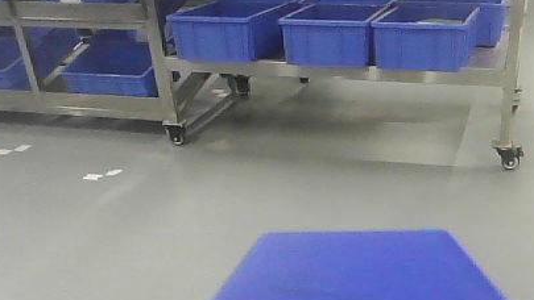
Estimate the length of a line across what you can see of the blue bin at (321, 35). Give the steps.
Real span: about 33.1 cm
Endpoints: (284, 35), (369, 35)
Span in pixels = 369 - 284 = 85 px
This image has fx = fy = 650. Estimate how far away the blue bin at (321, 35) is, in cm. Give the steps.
Distance from the camera = focal length * real span / span in pixels = 650 * 33.1 / 85 = 253.1 cm
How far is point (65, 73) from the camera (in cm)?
284.8
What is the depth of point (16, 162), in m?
2.725
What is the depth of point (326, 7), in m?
2.801
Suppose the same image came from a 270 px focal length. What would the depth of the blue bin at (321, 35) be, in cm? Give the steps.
Distance from the camera = focal length * real span / span in pixels = 270 * 33.1 / 85 = 105.1 cm
